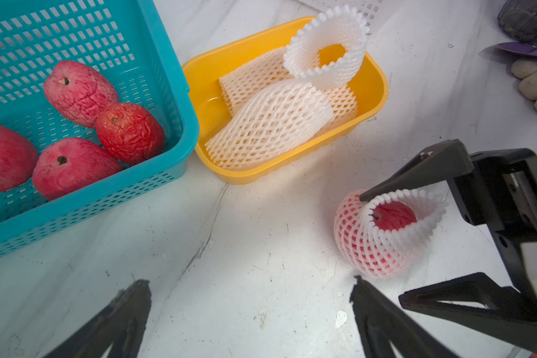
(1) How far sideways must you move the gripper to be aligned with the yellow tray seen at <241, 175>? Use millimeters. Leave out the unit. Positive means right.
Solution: -13
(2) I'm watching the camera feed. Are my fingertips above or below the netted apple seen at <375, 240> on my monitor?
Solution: below
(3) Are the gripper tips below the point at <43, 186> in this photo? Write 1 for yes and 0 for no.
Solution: 1
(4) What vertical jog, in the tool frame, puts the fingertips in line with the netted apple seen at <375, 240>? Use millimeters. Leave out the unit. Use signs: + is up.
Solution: -44
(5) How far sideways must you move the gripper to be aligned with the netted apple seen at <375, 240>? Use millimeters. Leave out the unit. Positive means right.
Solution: 109
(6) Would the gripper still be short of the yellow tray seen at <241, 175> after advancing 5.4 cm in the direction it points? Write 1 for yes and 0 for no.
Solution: 1
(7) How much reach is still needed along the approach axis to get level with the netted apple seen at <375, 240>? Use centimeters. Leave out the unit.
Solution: 7.8
